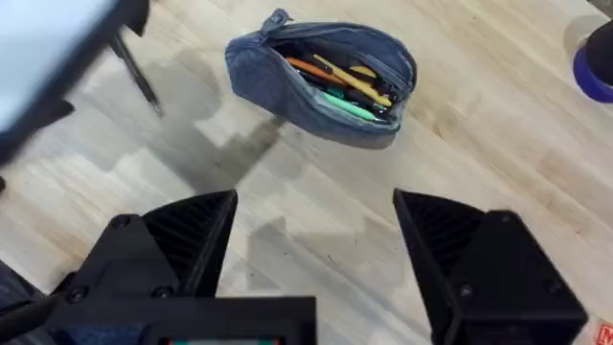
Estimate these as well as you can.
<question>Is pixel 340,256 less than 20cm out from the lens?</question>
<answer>No.</answer>
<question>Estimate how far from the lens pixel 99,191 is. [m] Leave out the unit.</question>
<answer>0.429</answer>
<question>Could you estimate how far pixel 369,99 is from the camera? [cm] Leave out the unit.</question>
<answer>43.0</answer>
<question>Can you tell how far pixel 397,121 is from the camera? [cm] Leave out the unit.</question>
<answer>43.0</answer>
